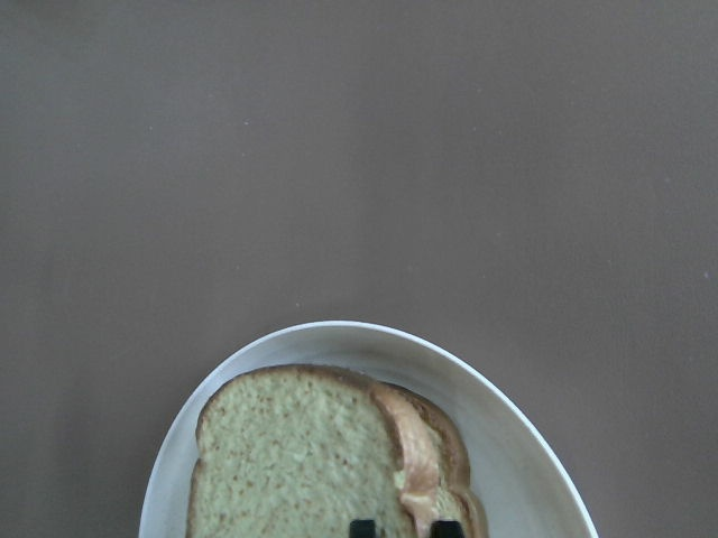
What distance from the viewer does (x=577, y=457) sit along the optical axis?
7.56 inches

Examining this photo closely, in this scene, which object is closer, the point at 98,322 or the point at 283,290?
the point at 283,290

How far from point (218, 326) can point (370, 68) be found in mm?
157

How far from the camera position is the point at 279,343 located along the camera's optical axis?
0.232m

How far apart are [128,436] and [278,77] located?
22.3 cm

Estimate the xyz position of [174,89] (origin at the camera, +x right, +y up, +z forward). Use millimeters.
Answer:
(-117, 112, 326)

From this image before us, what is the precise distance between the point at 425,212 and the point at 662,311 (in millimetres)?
101

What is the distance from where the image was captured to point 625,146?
19.9cm

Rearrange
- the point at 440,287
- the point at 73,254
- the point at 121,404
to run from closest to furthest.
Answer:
the point at 440,287 < the point at 121,404 < the point at 73,254

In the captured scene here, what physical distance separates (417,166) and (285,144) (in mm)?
79

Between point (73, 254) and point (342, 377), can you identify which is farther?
point (73, 254)

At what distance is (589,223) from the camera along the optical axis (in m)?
0.202

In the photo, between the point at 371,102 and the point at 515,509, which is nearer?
the point at 515,509

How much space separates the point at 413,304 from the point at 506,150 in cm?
7.7

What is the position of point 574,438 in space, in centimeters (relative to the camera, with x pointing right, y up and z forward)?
(8.0, -6.4, 19.3)

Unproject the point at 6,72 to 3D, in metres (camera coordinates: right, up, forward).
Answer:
(-0.294, 0.162, 0.428)

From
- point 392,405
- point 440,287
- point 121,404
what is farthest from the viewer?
point 121,404

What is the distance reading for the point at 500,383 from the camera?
0.684 feet

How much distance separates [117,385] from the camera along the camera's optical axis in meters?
0.311

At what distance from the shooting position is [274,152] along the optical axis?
28.0cm

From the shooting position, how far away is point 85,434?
0.318m

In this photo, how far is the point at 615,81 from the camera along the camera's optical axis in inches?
8.05

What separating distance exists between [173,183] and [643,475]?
280mm
